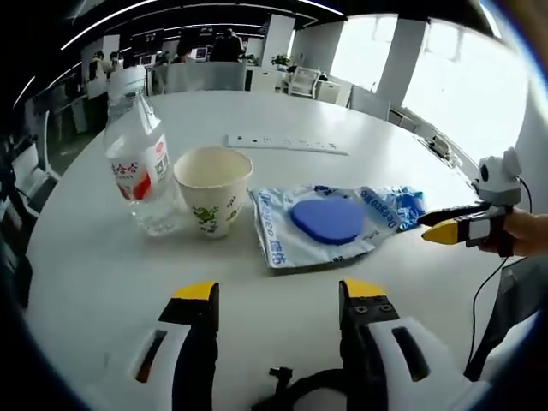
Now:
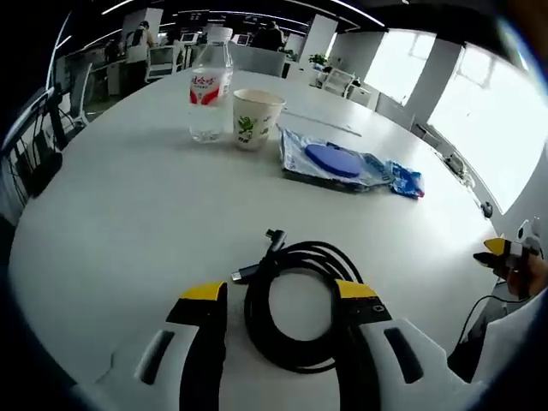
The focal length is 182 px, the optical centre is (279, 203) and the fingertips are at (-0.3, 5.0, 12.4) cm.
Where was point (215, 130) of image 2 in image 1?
[169, 216]
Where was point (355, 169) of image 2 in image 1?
[357, 225]
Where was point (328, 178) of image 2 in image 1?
[328, 260]
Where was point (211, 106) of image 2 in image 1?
[147, 201]
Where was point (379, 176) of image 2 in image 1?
[385, 224]
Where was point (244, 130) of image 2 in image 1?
[204, 221]
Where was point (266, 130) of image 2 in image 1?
[234, 212]
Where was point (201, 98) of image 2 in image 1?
[132, 192]
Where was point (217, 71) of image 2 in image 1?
[135, 150]
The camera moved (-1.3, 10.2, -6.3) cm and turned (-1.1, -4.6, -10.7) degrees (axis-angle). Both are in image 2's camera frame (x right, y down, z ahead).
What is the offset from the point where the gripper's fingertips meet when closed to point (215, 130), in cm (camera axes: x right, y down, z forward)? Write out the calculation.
In image 1: (169, 216)
Lens distortion: too large to triangulate
Depth ≈ 24.1 cm
Right of the camera ≈ -9.4 cm
Down from the camera ≈ -10.8 cm
Offset = (right, down, depth) - fingertips = (-9.4, -10.8, 24.1) - (-0.3, 5.0, 12.4) = (-9.1, -15.8, 11.7) cm
Would closing now pinch that exact spot? no
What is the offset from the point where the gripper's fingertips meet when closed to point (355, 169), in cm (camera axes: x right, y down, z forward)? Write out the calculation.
In image 1: (357, 225)
Lens distortion: too large to triangulate
Depth ≈ 28.3 cm
Right of the camera ≈ 12.9 cm
Down from the camera ≈ -5.8 cm
Offset = (right, down, depth) - fingertips = (12.9, -5.8, 28.3) - (-0.3, 5.0, 12.4) = (13.2, -10.8, 15.9) cm
Would closing now pinch that exact spot? no
